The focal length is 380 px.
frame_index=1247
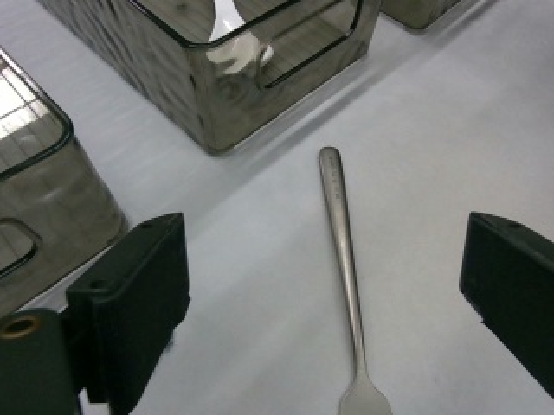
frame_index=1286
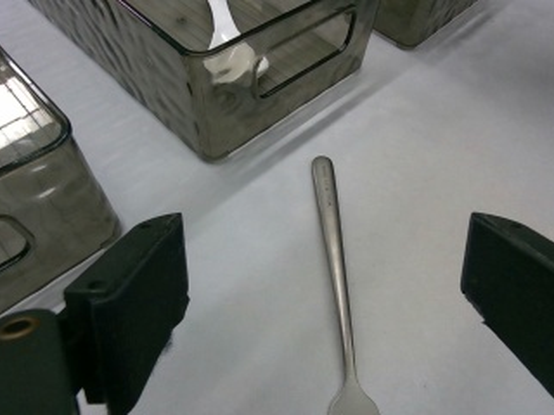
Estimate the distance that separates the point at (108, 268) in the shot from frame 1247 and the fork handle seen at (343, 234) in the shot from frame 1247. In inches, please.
5.6 inches

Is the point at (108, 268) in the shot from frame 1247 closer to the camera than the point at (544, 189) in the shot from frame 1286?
yes

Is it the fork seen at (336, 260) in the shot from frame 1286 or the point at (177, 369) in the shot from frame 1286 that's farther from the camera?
the fork seen at (336, 260) in the shot from frame 1286

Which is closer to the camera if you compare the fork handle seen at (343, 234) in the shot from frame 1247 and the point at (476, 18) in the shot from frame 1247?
the fork handle seen at (343, 234) in the shot from frame 1247

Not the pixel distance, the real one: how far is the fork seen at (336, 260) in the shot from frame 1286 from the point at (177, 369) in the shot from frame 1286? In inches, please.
3.6 inches

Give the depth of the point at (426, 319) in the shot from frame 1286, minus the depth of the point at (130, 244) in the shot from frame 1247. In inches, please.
4.0 inches

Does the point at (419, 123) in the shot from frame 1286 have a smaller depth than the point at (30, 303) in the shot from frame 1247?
no

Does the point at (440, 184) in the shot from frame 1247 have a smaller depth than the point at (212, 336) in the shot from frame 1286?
no

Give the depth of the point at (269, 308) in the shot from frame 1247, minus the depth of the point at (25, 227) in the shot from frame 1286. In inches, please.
1.3 inches

